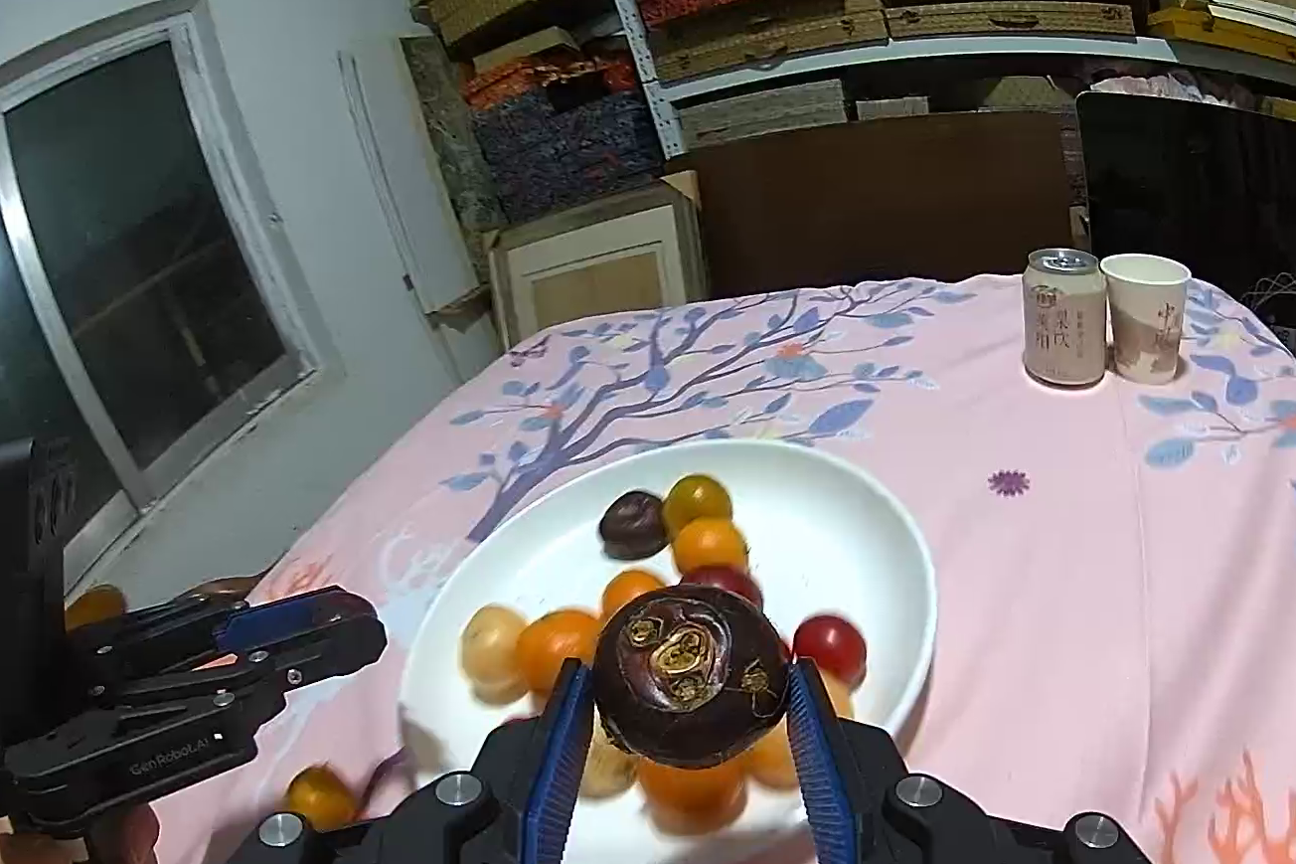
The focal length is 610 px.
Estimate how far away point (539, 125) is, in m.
1.393
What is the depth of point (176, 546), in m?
0.965
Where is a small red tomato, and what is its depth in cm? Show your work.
Location: (823, 639)
Edges: (799, 625), (865, 663)
Size in the image = √((865 - 799)² + (663 - 625)²) = 76 px
Physical size ≈ 3.0 cm
Distance from the camera = focal length × physical size / size in the image = 610 × 3.0 / 76 = 24.1 cm
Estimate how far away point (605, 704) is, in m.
0.113
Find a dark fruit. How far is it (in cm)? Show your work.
Location: (690, 666)
Edges: (593, 670), (784, 682)
Size in the image = √((784 - 593)² + (682 - 670)²) = 191 px
Physical size ≈ 3.7 cm
Distance from the camera = focal length × physical size / size in the image = 610 × 3.7 / 191 = 11.8 cm
